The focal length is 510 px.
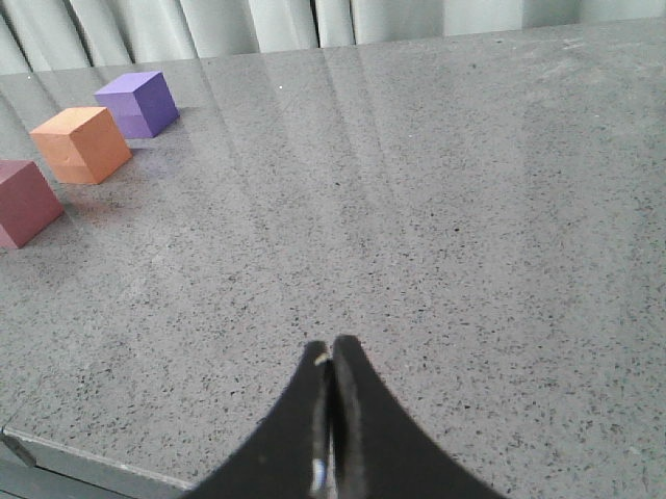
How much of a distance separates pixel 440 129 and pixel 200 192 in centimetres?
23.8

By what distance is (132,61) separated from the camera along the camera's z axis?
0.917m

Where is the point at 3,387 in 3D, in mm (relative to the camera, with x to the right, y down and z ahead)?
(-222, 99, 342)

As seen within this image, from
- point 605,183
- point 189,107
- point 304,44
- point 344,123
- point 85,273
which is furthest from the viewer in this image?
point 304,44

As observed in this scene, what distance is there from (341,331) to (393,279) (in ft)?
0.172

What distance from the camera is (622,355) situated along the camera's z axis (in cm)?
25.5

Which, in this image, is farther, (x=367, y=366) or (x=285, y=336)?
(x=285, y=336)

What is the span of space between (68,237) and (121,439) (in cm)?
26.5

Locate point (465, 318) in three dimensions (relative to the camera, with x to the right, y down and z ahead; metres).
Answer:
(0.074, 0.046, 0.296)

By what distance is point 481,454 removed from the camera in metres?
0.231

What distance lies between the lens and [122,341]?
350 millimetres

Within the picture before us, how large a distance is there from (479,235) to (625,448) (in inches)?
6.37

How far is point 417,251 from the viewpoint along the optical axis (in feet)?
1.155

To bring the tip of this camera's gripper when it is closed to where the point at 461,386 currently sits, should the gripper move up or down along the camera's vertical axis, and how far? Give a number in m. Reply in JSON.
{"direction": "down", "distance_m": 0.043}

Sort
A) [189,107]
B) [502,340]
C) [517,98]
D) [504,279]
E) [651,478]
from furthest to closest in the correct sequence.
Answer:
[189,107]
[517,98]
[504,279]
[502,340]
[651,478]

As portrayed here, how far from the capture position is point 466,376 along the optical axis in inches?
10.42

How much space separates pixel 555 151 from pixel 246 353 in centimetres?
28.6

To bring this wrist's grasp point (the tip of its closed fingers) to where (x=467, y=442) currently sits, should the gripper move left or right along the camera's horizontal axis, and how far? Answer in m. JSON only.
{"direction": "right", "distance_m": 0.060}

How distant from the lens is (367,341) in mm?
298

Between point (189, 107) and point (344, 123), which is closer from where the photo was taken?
point (344, 123)

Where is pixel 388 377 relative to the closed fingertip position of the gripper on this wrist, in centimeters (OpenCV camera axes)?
(2.7, 4.3, 15.8)

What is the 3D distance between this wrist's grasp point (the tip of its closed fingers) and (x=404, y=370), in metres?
0.168

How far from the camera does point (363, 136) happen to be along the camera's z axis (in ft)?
1.665

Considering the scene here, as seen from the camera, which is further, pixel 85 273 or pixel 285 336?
pixel 85 273

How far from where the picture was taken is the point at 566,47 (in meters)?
0.562

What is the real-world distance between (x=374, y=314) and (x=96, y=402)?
0.579 feet

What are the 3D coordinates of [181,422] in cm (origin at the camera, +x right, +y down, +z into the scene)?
(-8.6, 10.2, 28.4)
